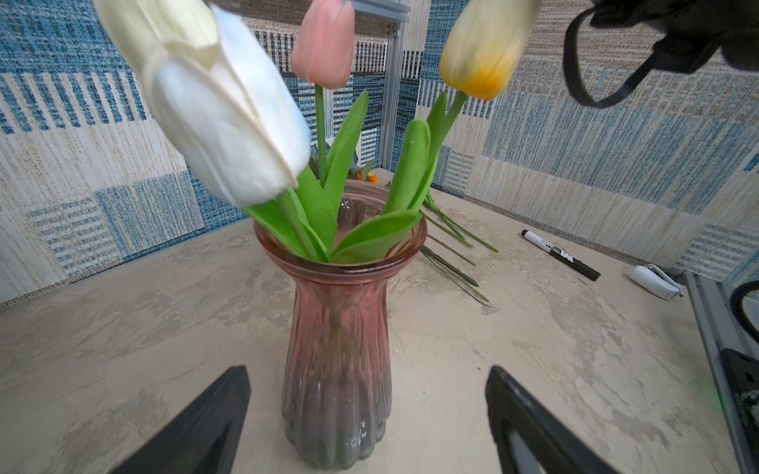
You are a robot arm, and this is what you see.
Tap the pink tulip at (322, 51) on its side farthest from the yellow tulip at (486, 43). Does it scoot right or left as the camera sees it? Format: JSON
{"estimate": "right"}
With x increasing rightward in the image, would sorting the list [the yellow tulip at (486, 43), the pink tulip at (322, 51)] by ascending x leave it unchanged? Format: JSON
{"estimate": "no"}
